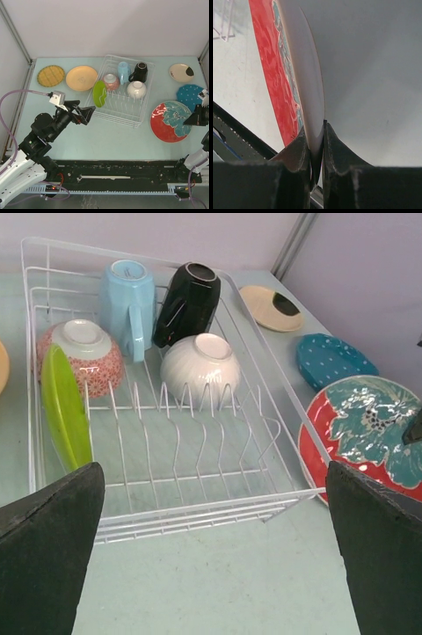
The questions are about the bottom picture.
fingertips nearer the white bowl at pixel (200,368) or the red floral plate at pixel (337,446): The white bowl
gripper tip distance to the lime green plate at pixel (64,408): 0.219 metres
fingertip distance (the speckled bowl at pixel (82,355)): 0.355 metres
